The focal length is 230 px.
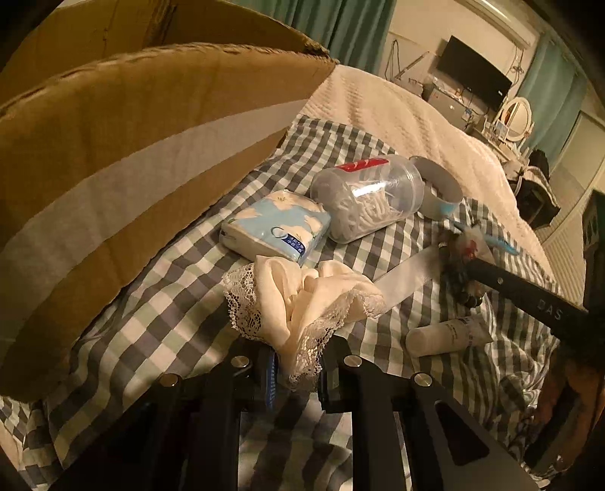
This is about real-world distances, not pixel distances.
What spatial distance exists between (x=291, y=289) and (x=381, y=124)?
0.345 meters

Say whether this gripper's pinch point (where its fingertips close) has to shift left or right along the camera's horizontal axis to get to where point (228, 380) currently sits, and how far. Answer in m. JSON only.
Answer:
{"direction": "left", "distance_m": 0.022}

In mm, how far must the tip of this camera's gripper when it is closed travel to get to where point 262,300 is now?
47

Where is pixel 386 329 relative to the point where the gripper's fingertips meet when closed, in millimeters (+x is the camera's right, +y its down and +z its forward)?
(62, 13, 11)

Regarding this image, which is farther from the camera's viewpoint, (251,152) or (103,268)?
(251,152)

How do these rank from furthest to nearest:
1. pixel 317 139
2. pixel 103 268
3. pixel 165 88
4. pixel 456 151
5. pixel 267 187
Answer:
pixel 456 151
pixel 317 139
pixel 267 187
pixel 103 268
pixel 165 88

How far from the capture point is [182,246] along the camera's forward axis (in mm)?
127

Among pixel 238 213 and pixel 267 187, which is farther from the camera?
pixel 267 187

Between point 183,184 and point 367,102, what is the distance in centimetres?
39.5

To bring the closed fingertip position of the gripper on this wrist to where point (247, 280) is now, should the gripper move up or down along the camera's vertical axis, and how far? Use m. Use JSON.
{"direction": "up", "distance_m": 0.025}

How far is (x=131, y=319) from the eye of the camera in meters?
0.083

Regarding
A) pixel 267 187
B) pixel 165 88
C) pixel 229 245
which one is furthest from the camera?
pixel 267 187

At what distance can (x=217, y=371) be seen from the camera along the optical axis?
7.1cm

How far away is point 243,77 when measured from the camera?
0.210 feet

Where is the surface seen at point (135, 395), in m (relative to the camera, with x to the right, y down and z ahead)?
(-0.066, 0.057, 0.067)

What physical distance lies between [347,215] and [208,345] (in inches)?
4.93

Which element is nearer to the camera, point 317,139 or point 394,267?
point 394,267

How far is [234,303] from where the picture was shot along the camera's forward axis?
94mm

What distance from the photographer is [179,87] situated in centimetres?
4.4

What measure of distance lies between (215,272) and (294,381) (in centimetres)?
7.4

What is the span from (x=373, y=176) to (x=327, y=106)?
24.3 cm

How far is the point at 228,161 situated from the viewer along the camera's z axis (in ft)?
0.388

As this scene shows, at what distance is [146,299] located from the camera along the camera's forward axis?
0.309 ft

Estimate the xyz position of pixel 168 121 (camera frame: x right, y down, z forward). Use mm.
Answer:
(-37, -40, 52)

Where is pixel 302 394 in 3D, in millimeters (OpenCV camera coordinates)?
(4, 65, 97)

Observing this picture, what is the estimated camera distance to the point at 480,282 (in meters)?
0.145

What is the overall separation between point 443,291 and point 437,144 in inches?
11.73
